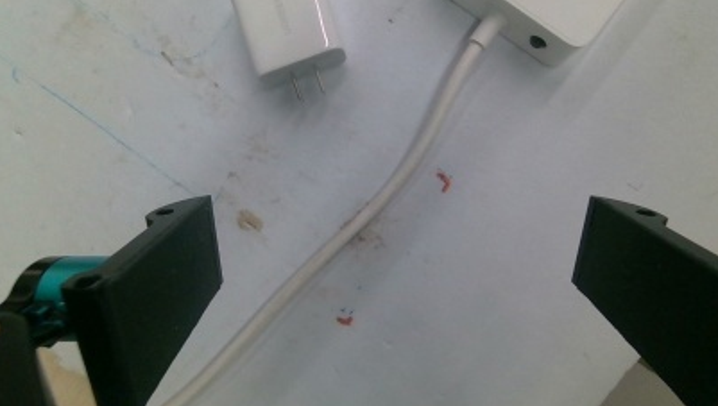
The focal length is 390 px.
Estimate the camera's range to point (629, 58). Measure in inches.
8.0 in.
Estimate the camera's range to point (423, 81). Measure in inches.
8.4 in.
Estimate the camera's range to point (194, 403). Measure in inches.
9.1 in.
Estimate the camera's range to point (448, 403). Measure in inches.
8.6 in.
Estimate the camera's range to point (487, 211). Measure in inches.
8.4 in.
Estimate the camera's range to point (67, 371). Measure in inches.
9.2 in.
